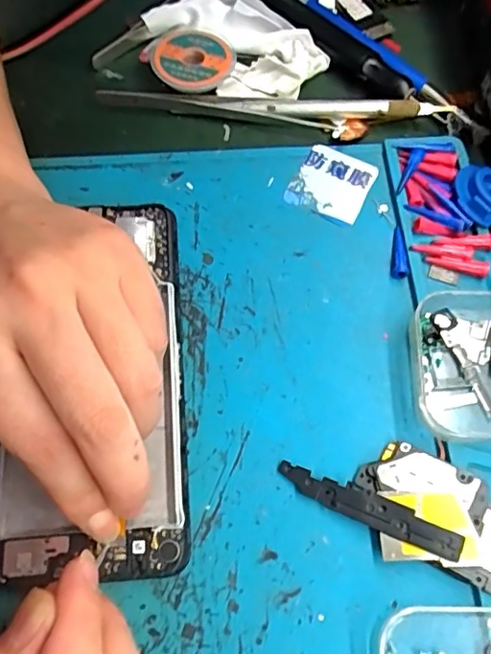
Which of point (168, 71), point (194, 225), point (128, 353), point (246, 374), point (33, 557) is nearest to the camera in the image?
point (128, 353)

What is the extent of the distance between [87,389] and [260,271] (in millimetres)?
115

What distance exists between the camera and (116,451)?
0.18 metres

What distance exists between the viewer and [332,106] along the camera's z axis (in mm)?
292

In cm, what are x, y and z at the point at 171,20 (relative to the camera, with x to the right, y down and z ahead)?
(-4.2, -17.4, 31.8)

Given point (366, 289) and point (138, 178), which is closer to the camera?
point (366, 289)

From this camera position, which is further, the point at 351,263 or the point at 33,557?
the point at 351,263

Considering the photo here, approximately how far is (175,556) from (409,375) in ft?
0.40

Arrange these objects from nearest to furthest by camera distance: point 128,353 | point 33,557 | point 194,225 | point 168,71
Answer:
point 128,353 → point 33,557 → point 194,225 → point 168,71

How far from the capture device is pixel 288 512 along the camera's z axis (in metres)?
0.22

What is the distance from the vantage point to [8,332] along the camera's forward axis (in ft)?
0.56

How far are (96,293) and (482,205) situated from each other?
0.19m

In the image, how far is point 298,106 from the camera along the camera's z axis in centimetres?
29.3

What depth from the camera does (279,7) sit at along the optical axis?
1.045 feet

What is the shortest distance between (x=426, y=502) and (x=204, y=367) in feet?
0.34

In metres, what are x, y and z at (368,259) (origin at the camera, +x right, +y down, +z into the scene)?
(0.058, -0.032, 0.265)

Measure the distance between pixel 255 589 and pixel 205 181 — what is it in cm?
19.0

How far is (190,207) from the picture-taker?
276 millimetres

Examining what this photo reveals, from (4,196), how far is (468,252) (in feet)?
0.66

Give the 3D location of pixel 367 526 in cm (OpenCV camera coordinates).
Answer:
(4.7, 7.6, 21.3)

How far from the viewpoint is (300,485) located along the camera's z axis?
220mm

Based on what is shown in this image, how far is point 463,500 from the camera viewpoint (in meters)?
0.21

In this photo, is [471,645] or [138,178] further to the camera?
[138,178]
